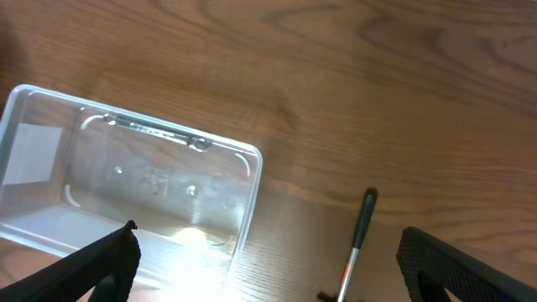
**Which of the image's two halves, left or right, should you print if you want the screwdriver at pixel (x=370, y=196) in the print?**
right

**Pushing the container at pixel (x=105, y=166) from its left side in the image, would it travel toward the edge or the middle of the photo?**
the middle

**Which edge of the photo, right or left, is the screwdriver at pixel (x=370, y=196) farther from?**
left

